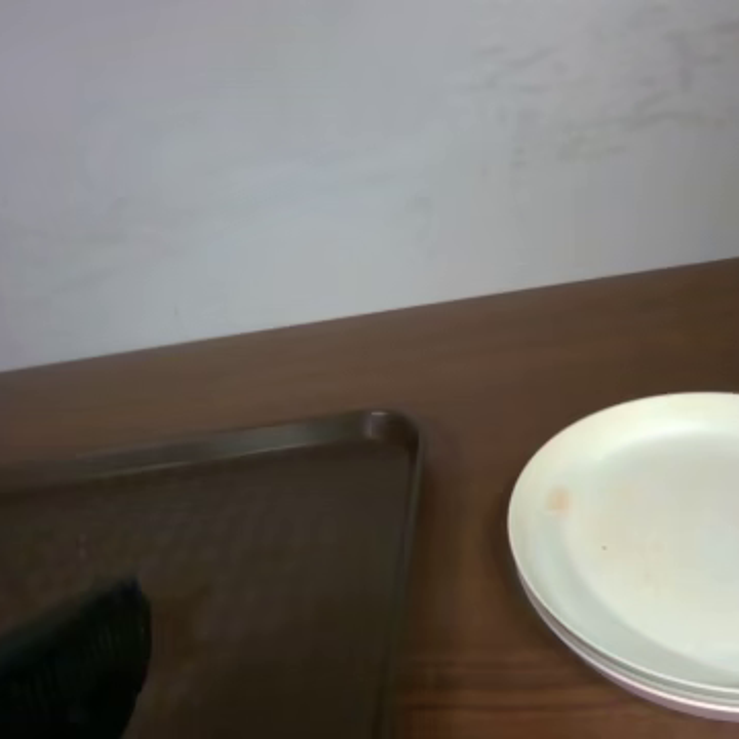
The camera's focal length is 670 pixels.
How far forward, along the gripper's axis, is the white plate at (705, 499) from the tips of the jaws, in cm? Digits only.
20.2
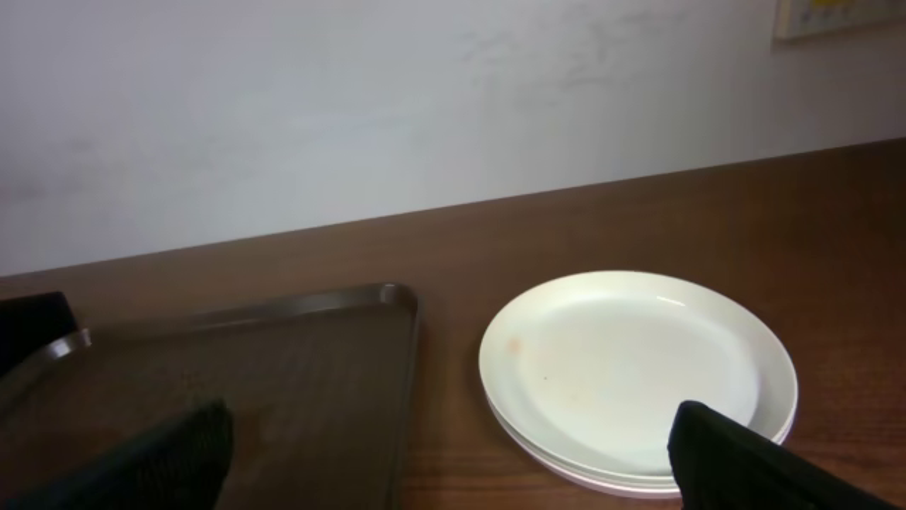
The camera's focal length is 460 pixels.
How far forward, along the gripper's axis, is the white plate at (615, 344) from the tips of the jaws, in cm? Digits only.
20.2
